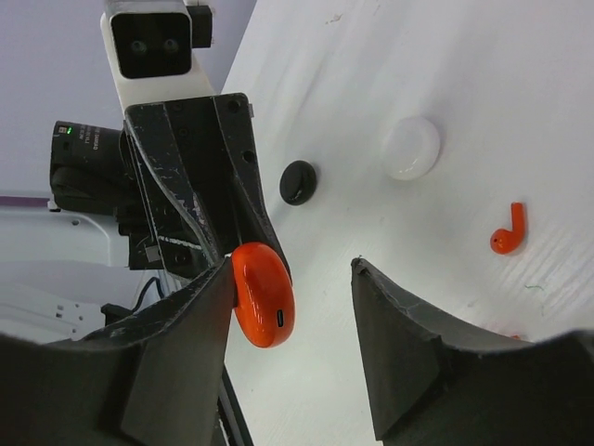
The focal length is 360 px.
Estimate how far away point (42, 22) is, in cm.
54.5
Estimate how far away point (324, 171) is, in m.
0.376
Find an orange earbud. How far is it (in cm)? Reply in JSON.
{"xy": [264, 310], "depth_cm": 15.0}
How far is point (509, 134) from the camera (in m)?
0.231
